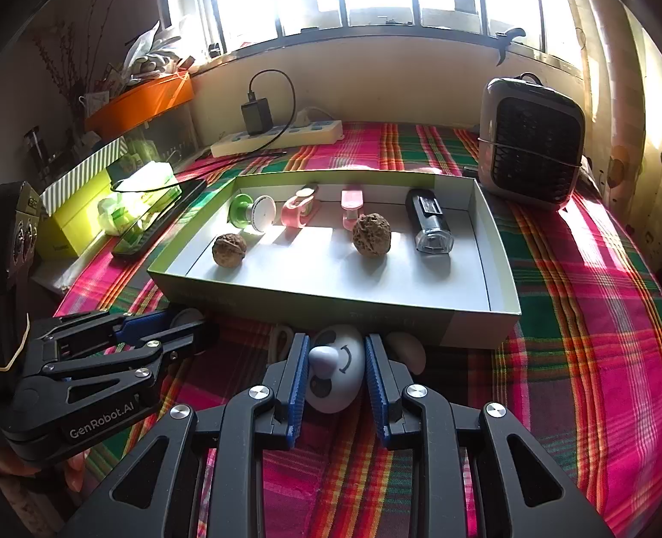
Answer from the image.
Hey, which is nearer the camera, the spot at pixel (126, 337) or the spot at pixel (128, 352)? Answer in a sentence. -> The closer one is the spot at pixel (128, 352).
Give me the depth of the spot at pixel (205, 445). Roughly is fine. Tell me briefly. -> Maybe 6 centimeters.
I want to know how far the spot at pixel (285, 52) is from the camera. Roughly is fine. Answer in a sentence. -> The spot at pixel (285, 52) sits about 40 centimeters away.
